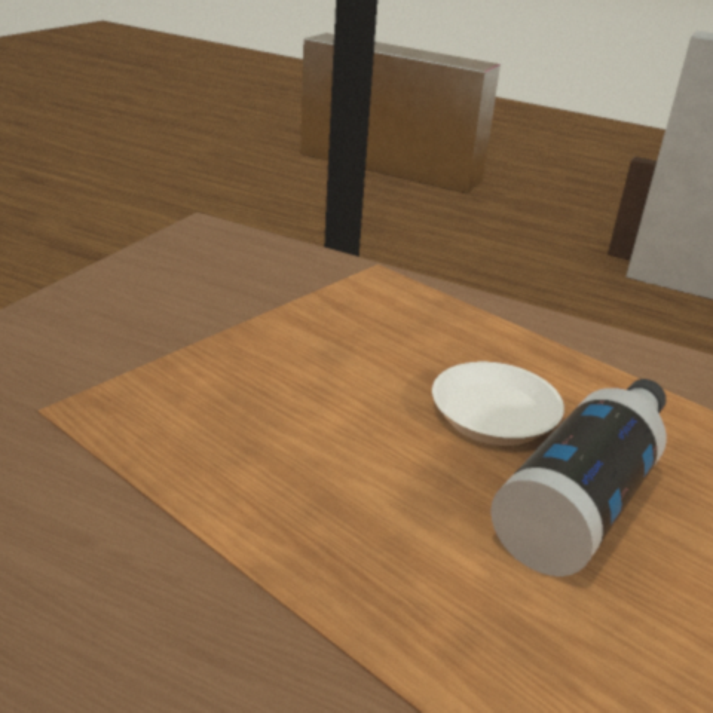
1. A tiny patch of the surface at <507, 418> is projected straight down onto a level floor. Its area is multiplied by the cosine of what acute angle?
Approximately 0 deg.
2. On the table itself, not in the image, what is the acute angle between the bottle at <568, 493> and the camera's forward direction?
Approximately 35 deg.
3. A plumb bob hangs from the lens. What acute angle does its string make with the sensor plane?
Approximately 32 deg.
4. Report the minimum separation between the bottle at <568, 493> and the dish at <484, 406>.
Approximately 0.015 metres.
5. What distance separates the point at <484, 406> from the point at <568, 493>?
Approximately 0.183 metres.
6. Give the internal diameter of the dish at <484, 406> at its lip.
Approximately 0.097 metres.
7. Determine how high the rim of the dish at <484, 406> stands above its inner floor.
Approximately 0.013 metres.
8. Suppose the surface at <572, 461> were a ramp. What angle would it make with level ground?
Approximately 0 deg.
